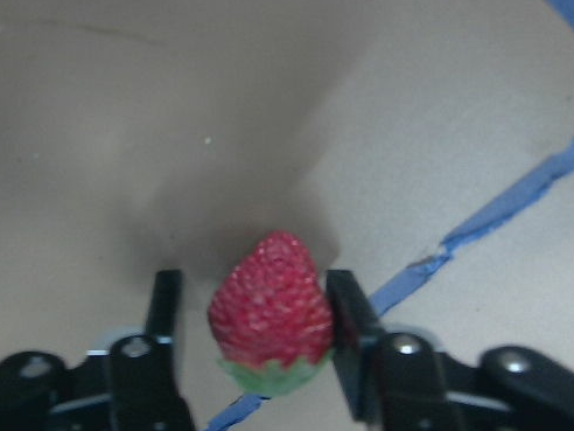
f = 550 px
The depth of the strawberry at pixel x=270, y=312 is 12.9 cm.
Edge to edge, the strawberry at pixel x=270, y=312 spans 2.9 cm.
